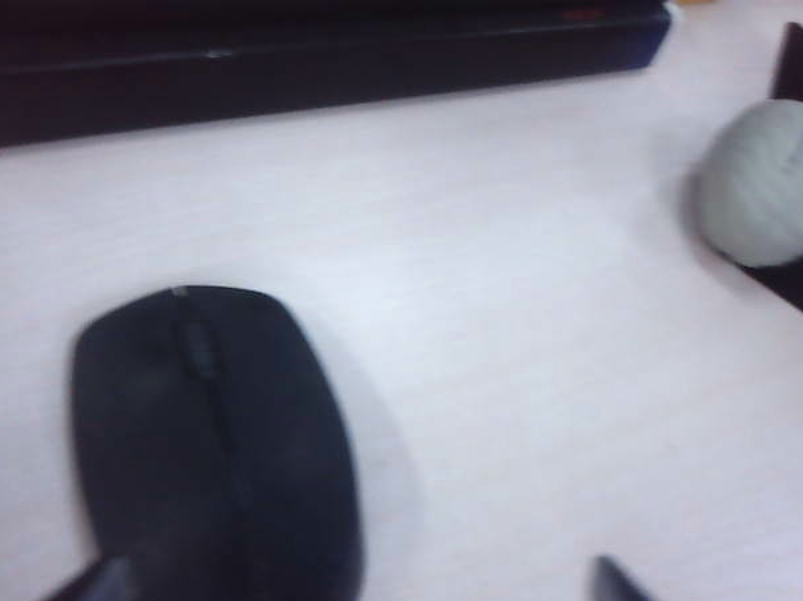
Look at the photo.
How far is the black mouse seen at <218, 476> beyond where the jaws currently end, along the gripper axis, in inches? 1.4 in
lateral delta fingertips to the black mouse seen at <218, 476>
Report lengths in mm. left: 34 mm
